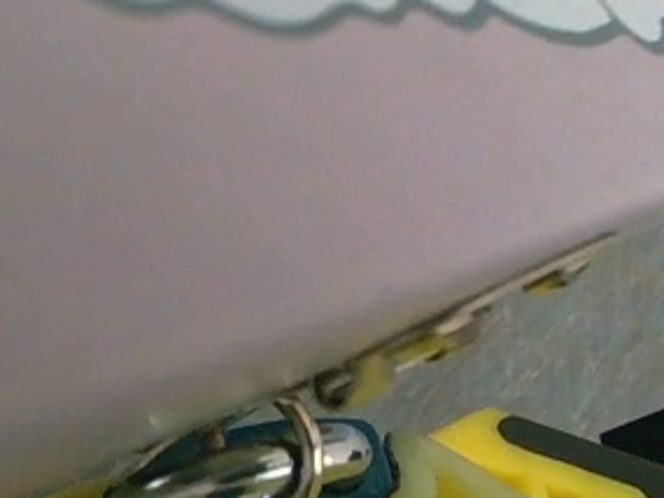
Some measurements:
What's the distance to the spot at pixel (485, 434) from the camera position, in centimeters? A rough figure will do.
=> Around 14cm
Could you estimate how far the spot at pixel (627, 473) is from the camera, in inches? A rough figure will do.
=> Around 6in
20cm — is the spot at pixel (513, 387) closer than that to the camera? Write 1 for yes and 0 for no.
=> 0
